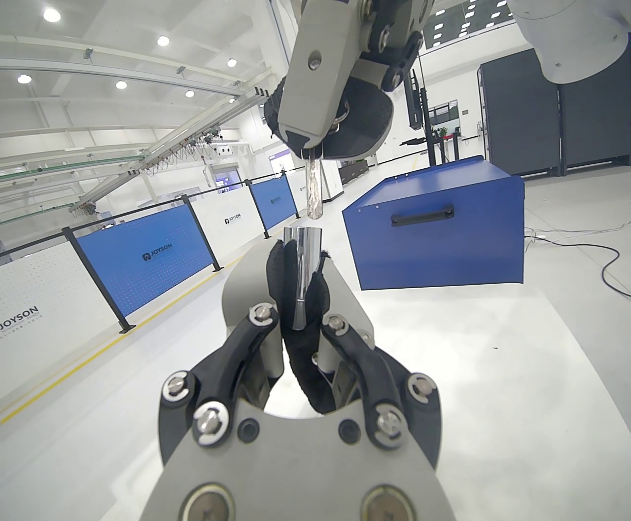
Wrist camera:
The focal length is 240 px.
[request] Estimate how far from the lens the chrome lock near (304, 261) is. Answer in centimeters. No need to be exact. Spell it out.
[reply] Twelve centimetres.
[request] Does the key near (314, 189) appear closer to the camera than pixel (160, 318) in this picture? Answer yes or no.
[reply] Yes.
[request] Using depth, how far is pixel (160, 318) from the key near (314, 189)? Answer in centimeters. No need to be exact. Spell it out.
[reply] Three hundred nine centimetres.
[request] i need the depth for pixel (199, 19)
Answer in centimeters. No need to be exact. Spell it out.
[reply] Three hundred sixty-seven centimetres.
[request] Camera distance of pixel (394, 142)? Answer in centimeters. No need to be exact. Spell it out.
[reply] Six hundred seventy-one centimetres.
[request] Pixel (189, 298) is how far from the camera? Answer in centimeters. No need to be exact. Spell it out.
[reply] Two hundred ninety-seven centimetres.
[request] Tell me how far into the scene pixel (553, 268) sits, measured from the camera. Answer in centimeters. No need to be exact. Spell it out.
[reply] One hundred forty centimetres.
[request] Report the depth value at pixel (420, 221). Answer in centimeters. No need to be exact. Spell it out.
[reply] Fifty-six centimetres.
